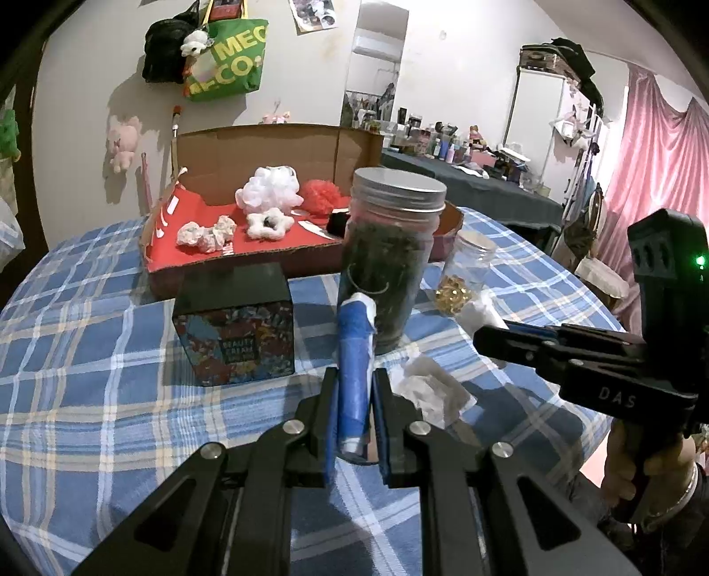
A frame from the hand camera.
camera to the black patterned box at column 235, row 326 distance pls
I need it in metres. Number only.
0.137
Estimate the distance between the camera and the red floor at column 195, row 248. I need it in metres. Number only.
0.265
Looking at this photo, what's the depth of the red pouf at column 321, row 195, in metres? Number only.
0.380
